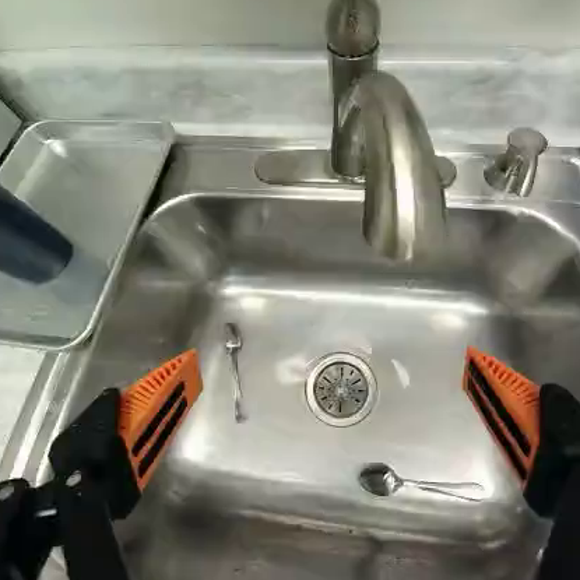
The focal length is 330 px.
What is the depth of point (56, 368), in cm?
35.4
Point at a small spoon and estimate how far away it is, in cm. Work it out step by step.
Position in the image: (379, 480)
Edges: (359, 478), (481, 485)
Size in the image = sqrt((481 - 359)^2 + (485 - 478)^2) = 122 px
Actual size ≈ 16.7 cm
Depth = focal length * actual size / size in the image = 330 * 16.7 / 122 = 45.2 cm
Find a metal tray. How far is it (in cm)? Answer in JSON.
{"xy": [87, 175], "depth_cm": 47.4}
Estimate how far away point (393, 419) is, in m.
0.512
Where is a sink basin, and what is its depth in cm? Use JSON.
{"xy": [255, 510], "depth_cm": 46.8}
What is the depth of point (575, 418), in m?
0.112
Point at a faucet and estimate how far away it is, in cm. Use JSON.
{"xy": [382, 144], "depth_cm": 19.2}
